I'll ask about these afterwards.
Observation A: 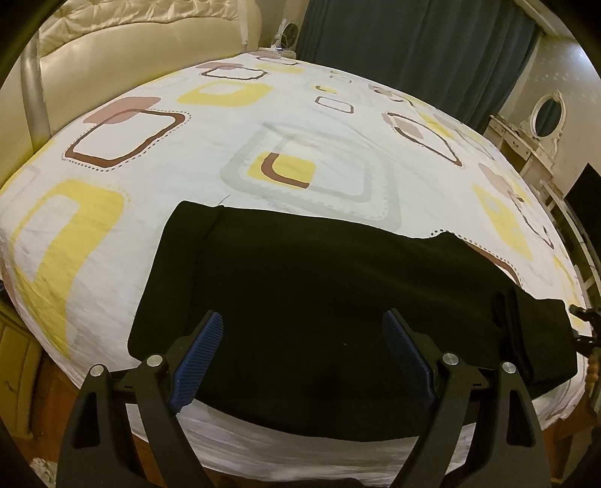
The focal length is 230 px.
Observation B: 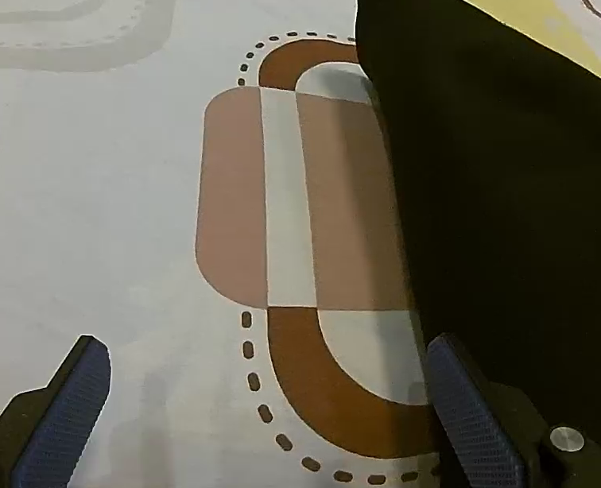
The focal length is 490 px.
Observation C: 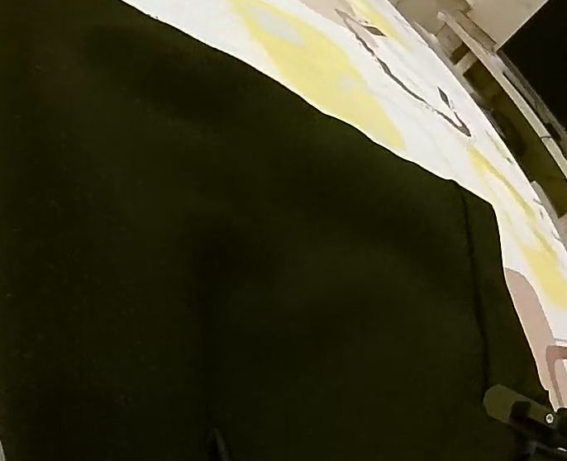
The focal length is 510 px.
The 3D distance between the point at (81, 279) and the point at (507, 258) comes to fifty-three centimetres.
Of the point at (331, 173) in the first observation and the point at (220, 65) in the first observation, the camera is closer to the point at (331, 173) in the first observation.
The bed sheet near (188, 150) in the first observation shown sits twenty-eight centimetres from the camera.
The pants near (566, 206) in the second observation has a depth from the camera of eighteen centimetres.
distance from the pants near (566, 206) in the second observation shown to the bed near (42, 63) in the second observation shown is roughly twenty-five centimetres
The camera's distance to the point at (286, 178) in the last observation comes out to nineteen centimetres.
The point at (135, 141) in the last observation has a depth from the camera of fourteen centimetres.
